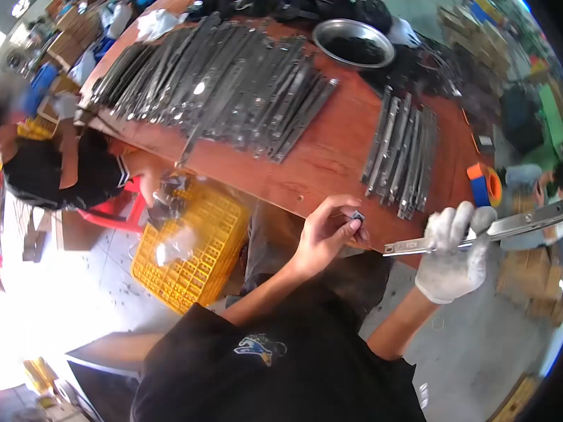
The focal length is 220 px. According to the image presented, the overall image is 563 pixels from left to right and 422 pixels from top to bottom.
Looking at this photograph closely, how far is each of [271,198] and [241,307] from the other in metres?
0.25

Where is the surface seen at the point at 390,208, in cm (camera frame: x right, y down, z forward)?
(25.2, -0.4, 45.6)

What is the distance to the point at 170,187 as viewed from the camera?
847mm

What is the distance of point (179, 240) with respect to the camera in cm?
83.0

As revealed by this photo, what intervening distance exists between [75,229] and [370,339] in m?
3.22

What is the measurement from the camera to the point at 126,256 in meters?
1.19

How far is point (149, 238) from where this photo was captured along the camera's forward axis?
0.87 metres

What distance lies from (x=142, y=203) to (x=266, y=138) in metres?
0.95

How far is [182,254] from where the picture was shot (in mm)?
841

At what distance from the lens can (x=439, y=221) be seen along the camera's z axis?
189mm

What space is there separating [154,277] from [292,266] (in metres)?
0.86

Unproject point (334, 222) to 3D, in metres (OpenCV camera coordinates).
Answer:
(0.080, 0.018, 0.319)

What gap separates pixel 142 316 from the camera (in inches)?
46.58

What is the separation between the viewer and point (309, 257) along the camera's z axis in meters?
0.30

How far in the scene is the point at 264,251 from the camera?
2.044ft

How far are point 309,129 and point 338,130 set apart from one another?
70 mm

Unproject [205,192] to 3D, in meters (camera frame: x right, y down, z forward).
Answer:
(-0.328, -0.079, 0.896)
